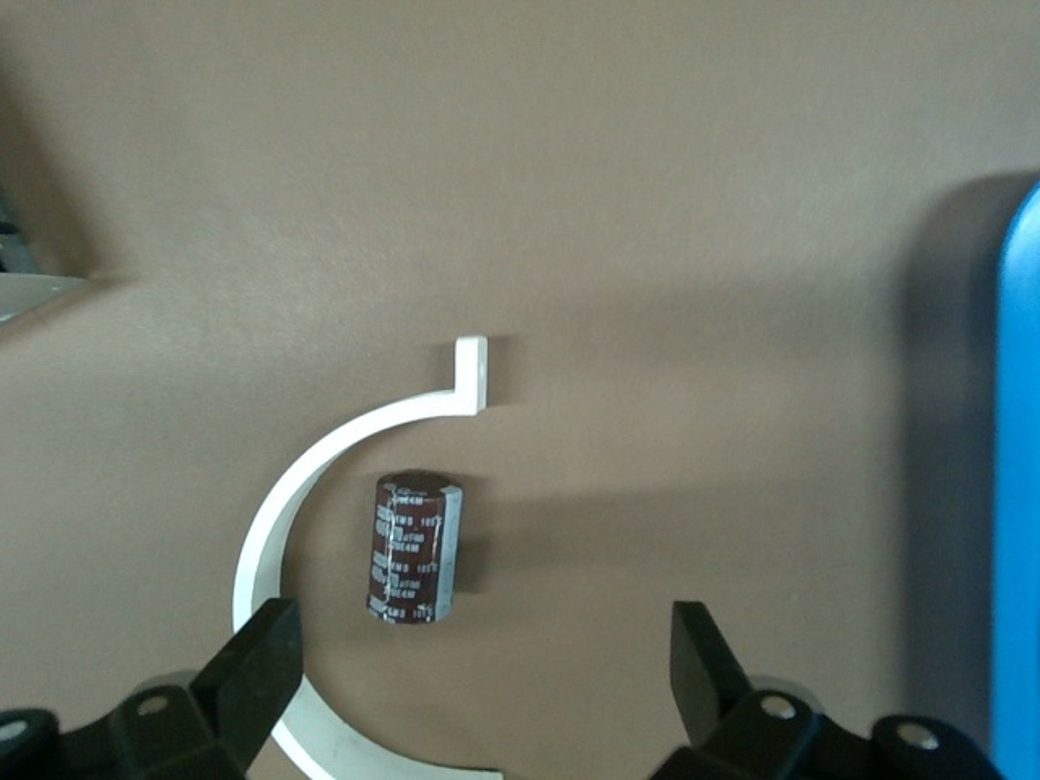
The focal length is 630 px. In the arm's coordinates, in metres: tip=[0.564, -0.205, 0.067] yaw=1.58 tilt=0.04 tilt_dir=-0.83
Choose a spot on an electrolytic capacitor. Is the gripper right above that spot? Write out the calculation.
Electrolytic capacitor: at (415, 548)
Going straight down, the gripper lands at: (503, 540)
Gap right in the image ≈ -0.027 m
Gap up in the image ≈ 0.008 m
Image right, in the arm's axes = (cos(yaw), sin(yaw)) = (cos(1.58), sin(1.58)) = (-0.009, 1.000)
Image up, in the arm's axes = (-sin(yaw), cos(yaw)) = (-1.000, -0.009)
Move = gap right · image right + gap up · image up = -0.027 · (-0.009, 1.000) + 0.008 · (-1.000, -0.009) = (-0.008, -0.027) m
Target = tip + move = (0.564, -0.205) + (-0.008, -0.027) = (0.556, -0.232) m
Length of the move = √((-0.008)² + (-0.027)²) = 0.028 m
Lined up (within 0.02 m)? 0.028 ≥ 0.02, so no
